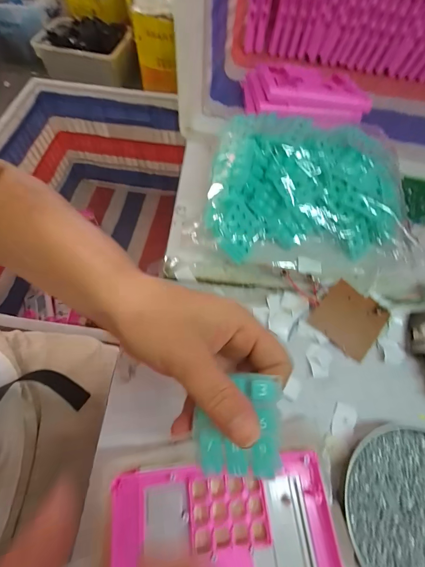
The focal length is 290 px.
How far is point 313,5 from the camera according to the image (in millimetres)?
523

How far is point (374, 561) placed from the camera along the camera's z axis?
229 mm

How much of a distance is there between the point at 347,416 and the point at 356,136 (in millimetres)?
319

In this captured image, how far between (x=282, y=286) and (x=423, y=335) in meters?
0.159

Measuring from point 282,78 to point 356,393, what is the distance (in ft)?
1.655

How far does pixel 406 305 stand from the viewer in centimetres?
35.0

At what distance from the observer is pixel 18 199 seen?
0.255m

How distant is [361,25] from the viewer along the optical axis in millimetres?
518

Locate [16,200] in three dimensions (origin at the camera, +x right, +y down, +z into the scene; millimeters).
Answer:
(-171, -72, 254)

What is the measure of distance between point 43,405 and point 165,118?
0.971m

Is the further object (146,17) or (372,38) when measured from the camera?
(146,17)

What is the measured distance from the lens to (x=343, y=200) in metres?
0.348

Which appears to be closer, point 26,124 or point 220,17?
point 220,17

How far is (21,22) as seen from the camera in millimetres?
1617

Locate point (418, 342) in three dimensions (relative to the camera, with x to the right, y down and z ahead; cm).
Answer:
(22.6, 6.5, 31.9)

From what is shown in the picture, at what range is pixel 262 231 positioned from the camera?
37.3 cm

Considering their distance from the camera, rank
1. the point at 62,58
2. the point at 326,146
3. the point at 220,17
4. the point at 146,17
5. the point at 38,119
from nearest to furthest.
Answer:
the point at 326,146 → the point at 220,17 → the point at 38,119 → the point at 146,17 → the point at 62,58

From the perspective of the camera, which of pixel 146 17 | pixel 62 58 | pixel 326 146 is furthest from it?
pixel 62 58

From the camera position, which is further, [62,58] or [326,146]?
[62,58]

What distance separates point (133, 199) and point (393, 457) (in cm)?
130.5

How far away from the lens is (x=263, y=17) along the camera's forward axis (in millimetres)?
556

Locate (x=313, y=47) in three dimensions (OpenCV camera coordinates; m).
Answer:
(0.200, -0.467, 0.576)

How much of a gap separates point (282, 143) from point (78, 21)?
1.943 m
